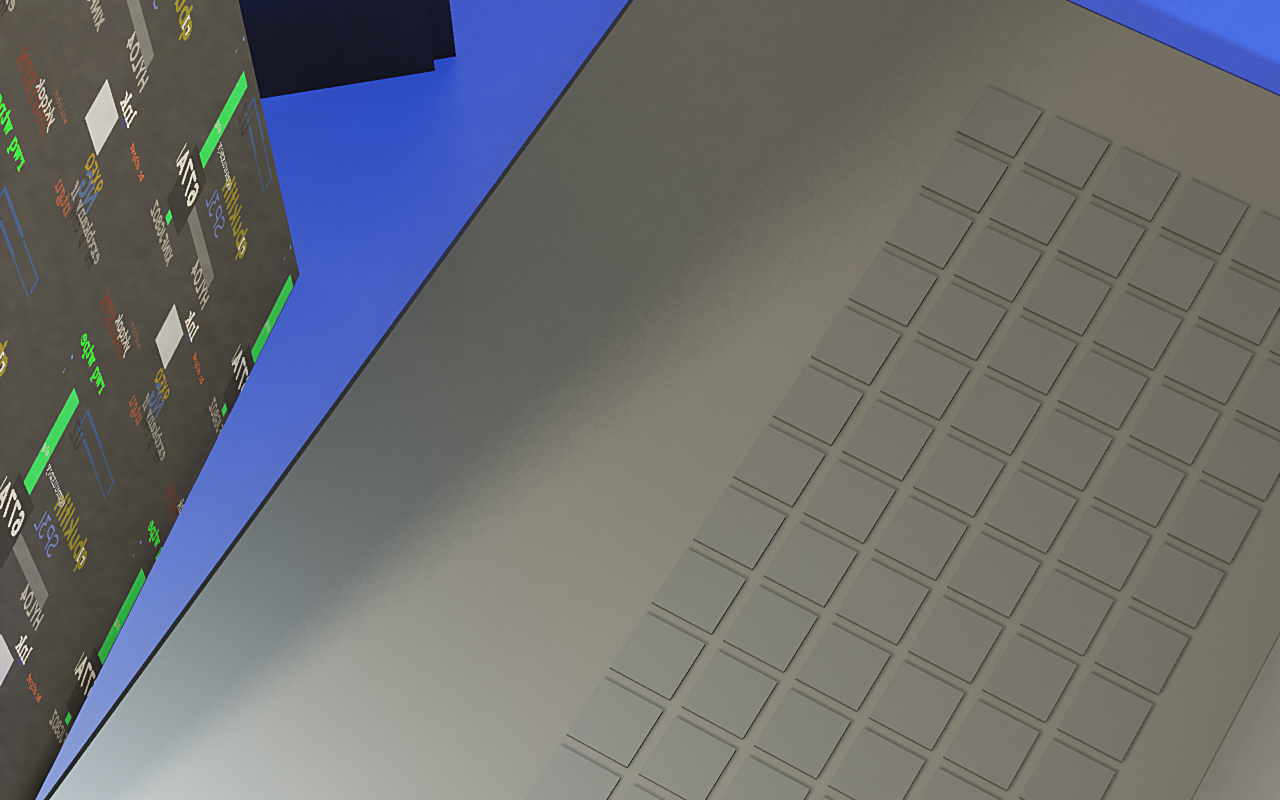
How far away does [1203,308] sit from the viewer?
27.99 inches

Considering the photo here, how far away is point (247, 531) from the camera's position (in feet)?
2.252

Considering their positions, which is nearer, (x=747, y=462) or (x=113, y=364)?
(x=113, y=364)

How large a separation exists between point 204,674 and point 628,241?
151mm

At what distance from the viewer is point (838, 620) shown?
2.208ft

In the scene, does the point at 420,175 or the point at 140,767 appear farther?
the point at 420,175

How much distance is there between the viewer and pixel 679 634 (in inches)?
26.41

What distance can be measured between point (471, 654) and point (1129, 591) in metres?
0.153

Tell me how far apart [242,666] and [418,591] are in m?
0.044

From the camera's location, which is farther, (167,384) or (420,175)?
(420,175)

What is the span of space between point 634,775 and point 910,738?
0.063 metres

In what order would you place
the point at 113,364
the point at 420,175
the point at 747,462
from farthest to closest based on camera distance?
the point at 420,175 > the point at 747,462 > the point at 113,364

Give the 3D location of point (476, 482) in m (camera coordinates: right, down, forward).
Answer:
(-0.039, 0.020, 0.692)

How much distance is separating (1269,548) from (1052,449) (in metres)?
0.055

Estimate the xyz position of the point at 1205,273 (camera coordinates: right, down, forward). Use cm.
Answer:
(13.9, -3.1, 71.6)

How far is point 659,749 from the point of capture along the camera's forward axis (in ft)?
2.156

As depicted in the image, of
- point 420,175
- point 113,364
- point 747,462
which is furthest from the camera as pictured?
point 420,175

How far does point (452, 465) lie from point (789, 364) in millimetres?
85

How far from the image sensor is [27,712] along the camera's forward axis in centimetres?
64.4

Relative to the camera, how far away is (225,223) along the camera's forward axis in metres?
0.670

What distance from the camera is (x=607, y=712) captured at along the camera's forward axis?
0.662 meters

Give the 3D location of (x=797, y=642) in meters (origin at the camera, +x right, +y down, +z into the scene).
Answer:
(0.036, 0.056, 0.669)

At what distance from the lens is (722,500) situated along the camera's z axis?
2.255ft
